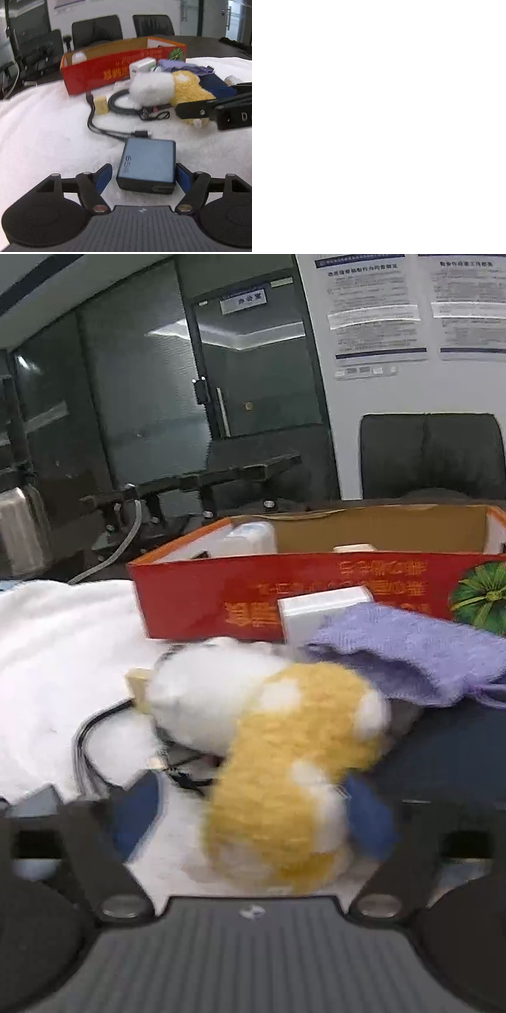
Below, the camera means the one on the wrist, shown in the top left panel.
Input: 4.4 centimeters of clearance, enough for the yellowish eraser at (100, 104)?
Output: Yes
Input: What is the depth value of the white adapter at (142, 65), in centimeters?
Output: Maybe 27.0 centimeters.
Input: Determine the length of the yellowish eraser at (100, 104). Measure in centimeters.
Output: 3.2 centimeters.
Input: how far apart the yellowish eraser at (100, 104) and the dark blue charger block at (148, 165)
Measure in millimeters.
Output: roughly 143 millimeters
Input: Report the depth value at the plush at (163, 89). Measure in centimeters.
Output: Somewhere near 19.7 centimeters.
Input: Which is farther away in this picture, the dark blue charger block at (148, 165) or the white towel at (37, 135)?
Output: the white towel
